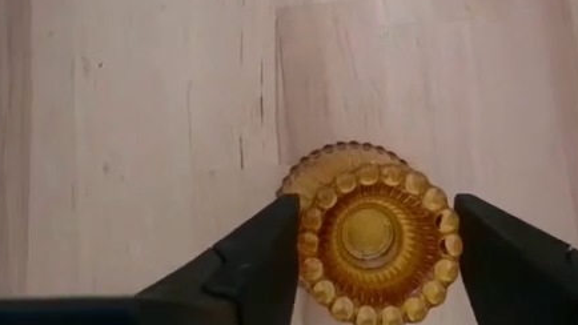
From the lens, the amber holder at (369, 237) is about 10 centimetres away.
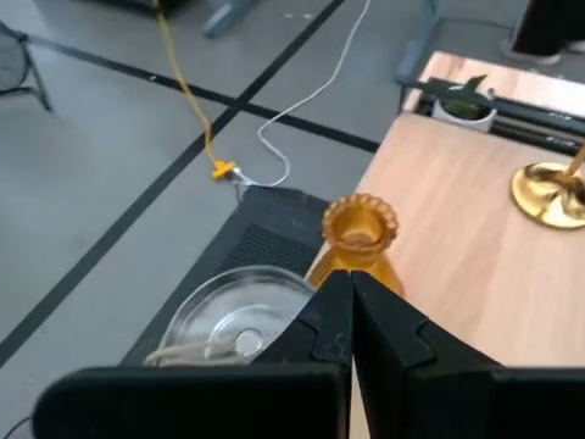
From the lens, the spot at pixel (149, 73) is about 222 centimetres away.
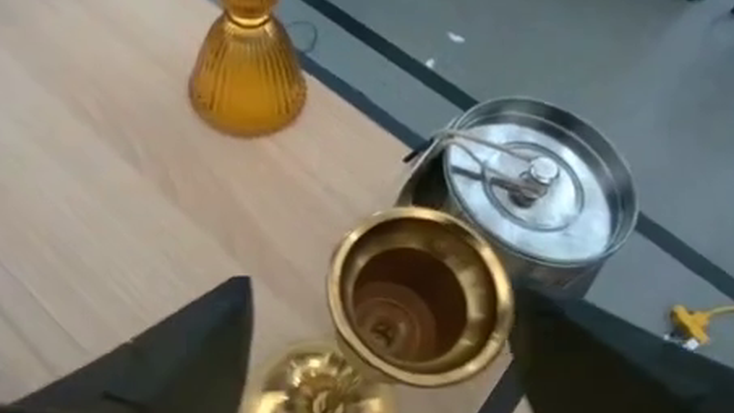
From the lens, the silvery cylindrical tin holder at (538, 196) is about 20 centimetres away.
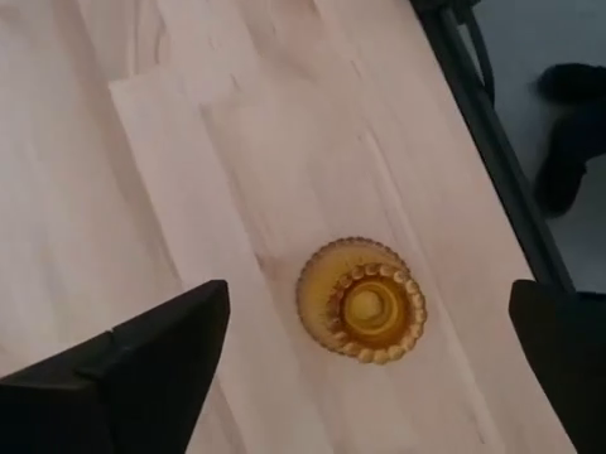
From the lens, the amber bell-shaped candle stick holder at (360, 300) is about 16 centimetres away.
